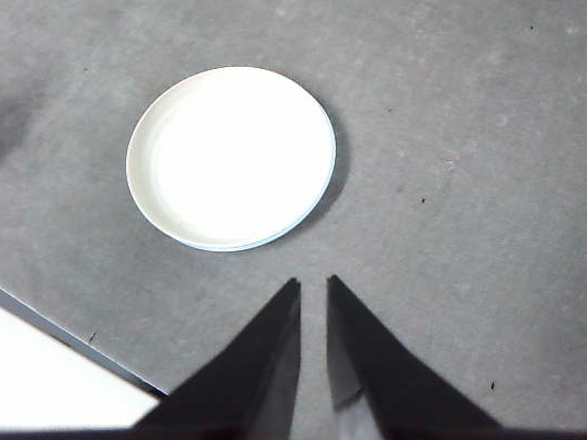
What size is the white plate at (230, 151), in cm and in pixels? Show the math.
Physical span ≈ 19.9 cm
Edge pixels: (168, 235), (292, 81)
Apparent span = √((292 − 168)² + (235 − 81)²) = 198 px
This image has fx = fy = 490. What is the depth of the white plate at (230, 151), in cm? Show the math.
Distance = focal length × physical span / apparent span = 490 × 19.9 / 198 = 49.2 cm
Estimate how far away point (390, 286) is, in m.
0.436
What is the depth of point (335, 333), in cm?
10.2
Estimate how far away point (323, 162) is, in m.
0.484
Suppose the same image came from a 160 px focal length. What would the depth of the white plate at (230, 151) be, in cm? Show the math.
Distance = focal length × physical span / apparent span = 160 × 19.9 / 198 = 16.1 cm
